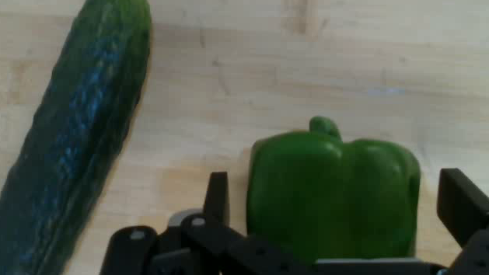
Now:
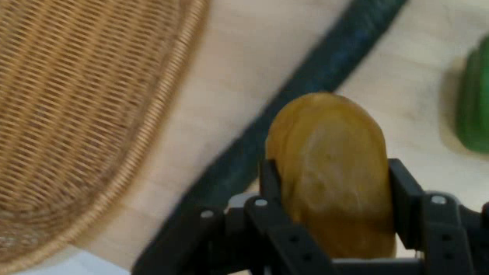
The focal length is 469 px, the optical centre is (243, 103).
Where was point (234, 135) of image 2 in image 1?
out of view
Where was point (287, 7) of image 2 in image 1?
out of view
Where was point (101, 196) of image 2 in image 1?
out of view
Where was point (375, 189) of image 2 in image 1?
out of view
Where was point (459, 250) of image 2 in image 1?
on the gripper
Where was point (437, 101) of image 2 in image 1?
hidden
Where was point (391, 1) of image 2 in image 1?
[102, 96]
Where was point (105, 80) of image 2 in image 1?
out of view
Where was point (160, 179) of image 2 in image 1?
out of view
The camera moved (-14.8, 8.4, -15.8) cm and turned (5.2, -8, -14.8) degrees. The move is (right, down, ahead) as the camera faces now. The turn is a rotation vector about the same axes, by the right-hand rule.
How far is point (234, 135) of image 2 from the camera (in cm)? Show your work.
In image 1: out of view, so can't triangulate
Depth ≈ 39.6 cm
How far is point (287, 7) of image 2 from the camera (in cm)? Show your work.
In image 1: out of view, so can't triangulate
Depth ≈ 42.3 cm
